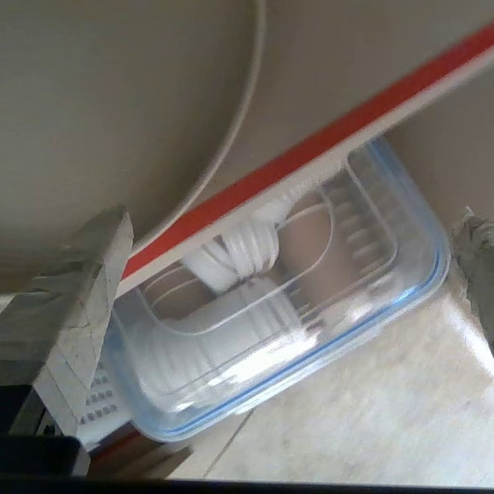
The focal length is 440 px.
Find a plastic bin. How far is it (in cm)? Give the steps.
Pixel: (289, 290)
Edge pixels: (115, 391), (427, 206)
Size in the image = √((427 - 115)² + (391 - 206)²) = 363 px
Real size ≈ 31.0 cm
Depth = focal length × real size / size in the image = 440 × 31.0 / 363 = 37.6 cm
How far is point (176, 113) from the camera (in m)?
0.191
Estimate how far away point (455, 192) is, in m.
0.336
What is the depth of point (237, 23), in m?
0.183
